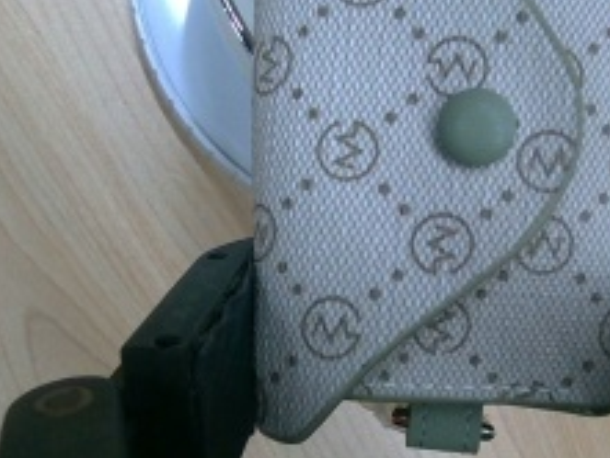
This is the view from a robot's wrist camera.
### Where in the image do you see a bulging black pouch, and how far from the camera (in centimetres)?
not in this picture

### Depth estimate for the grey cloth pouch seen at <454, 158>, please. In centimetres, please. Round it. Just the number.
8

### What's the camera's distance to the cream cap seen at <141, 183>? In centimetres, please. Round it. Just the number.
no cream cap visible

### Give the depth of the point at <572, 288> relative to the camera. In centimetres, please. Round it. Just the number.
8

